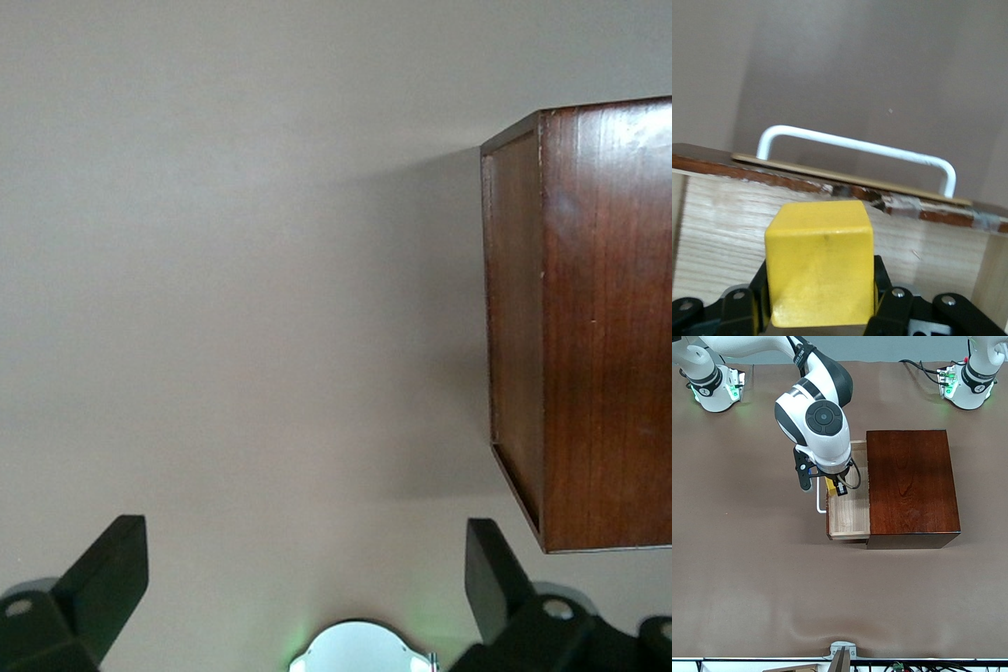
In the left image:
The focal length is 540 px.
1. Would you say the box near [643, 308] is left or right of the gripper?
Right.
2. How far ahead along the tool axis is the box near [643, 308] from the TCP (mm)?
236 mm.
